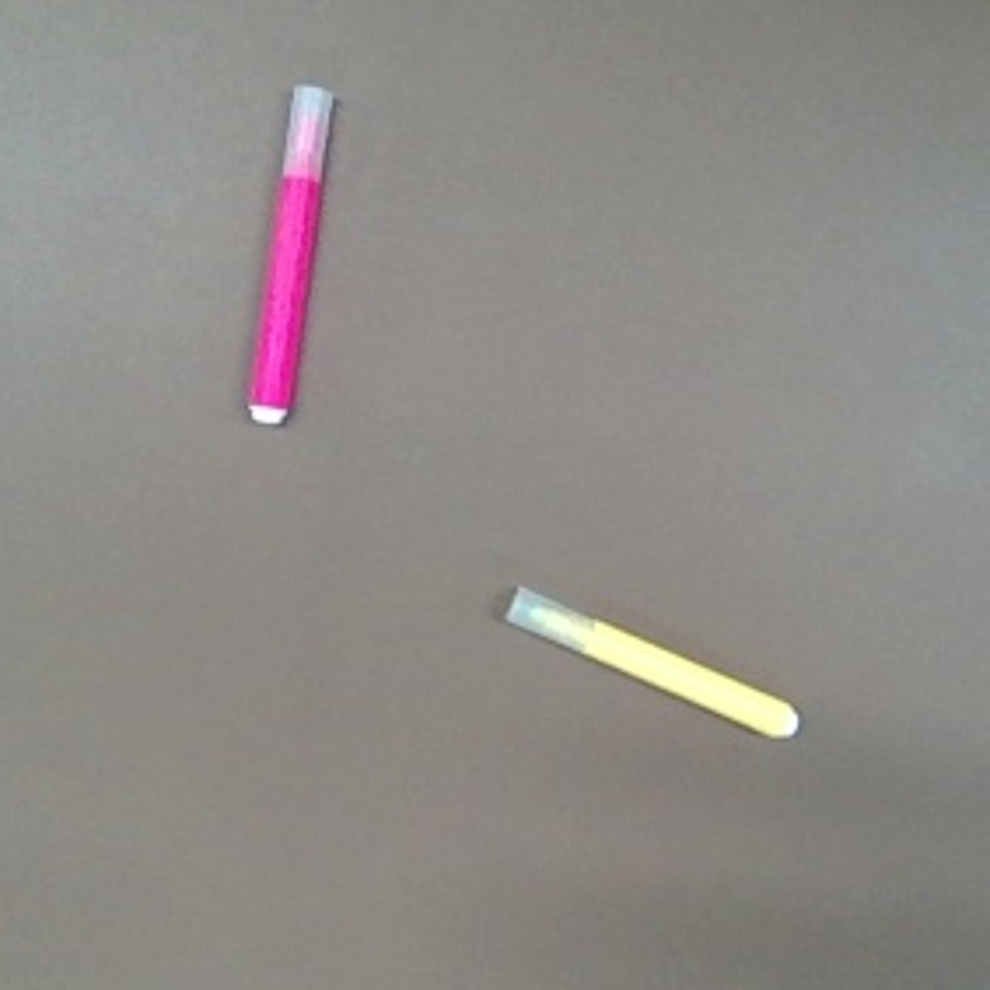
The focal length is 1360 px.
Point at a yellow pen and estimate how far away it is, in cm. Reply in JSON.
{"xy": [557, 624], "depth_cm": 56.9}
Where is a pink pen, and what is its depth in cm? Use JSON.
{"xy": [309, 106], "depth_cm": 53.8}
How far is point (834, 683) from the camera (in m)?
0.581
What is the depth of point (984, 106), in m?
0.547
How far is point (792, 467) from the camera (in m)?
0.567
